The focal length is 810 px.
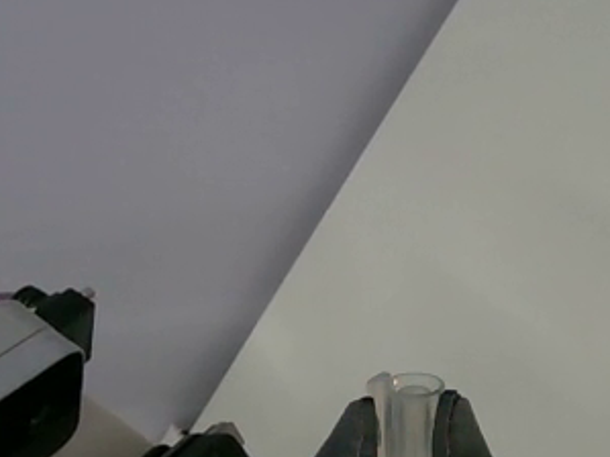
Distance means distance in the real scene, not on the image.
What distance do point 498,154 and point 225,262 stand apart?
27.3cm

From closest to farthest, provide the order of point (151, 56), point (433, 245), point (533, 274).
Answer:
point (533, 274) < point (433, 245) < point (151, 56)

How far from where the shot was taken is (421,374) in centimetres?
48.6

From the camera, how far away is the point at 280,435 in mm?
588

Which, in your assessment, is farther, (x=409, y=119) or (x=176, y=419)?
(x=176, y=419)

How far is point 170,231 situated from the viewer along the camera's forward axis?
683 mm

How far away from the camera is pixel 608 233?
41.7 cm

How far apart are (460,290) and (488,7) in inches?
9.91

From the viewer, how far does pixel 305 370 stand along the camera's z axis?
60.0cm

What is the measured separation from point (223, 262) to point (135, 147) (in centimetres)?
11.9

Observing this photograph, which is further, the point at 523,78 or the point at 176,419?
the point at 176,419

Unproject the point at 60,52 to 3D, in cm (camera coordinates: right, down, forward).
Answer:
(-16.8, -12.2, 61.7)

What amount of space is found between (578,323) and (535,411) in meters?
0.051

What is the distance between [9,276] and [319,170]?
0.256 m

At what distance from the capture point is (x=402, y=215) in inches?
23.22

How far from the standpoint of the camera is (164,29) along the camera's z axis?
0.634 meters

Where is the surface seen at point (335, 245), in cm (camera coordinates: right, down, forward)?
(2.6, 1.5, 64.7)

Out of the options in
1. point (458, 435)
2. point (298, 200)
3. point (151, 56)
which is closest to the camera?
point (458, 435)

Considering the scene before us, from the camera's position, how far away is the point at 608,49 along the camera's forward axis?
48.8cm

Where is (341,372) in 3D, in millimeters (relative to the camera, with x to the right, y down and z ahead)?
(26, 101, 561)

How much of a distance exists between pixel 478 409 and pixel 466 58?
11.69 inches

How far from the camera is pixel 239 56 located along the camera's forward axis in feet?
2.159

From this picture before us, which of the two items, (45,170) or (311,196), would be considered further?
(311,196)
